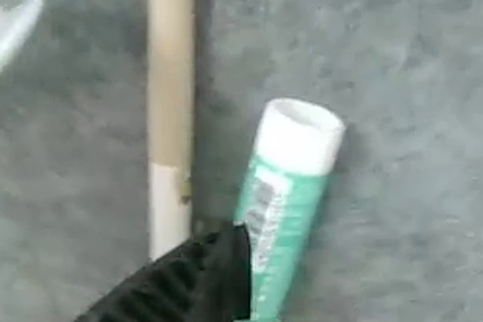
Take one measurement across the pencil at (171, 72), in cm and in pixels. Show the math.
True span ≈ 1.2 cm
Opposite edges: (148, 72), (194, 72)
Apparent span = 194 - 148 = 46 px
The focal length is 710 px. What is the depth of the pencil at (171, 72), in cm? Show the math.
Depth = focal length * true span / apparent span = 710 * 1.2 / 46 = 18.5 cm
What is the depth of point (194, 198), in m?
0.20
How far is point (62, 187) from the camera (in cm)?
20.2
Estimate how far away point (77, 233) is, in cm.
20.7
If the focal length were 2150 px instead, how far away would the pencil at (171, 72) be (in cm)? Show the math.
Depth = focal length * true span / apparent span = 2150 * 1.2 / 46 = 56.1 cm
